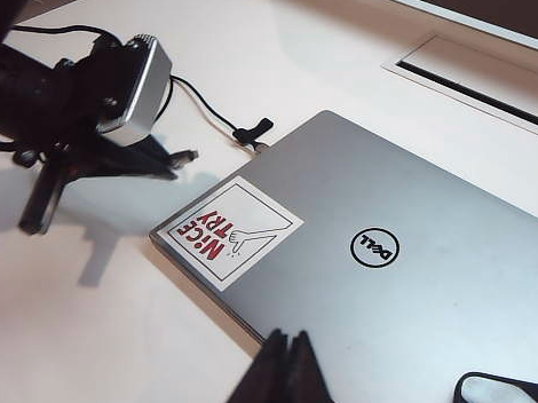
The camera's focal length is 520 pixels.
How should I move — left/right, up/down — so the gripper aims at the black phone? 10.0 centimetres right / 22.8 centimetres down
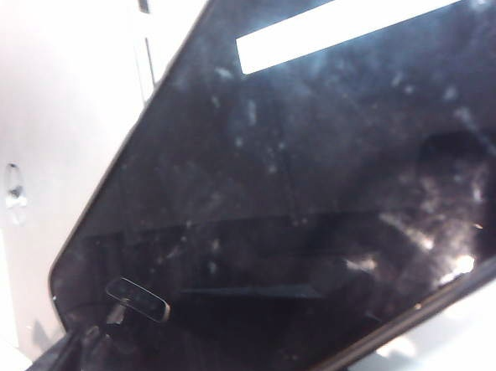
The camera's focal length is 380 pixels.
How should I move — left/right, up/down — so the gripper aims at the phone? 2.0 centimetres right / 3.8 centimetres up
